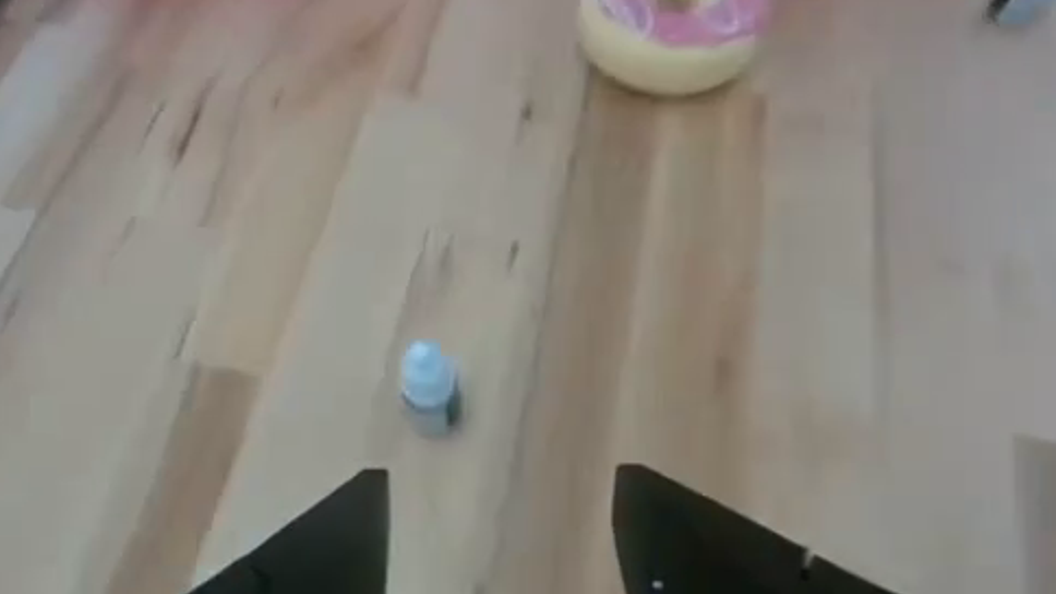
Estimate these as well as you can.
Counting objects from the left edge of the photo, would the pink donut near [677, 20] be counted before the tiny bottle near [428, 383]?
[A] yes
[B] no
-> B
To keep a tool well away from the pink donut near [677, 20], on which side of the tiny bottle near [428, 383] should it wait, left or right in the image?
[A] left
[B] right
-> A
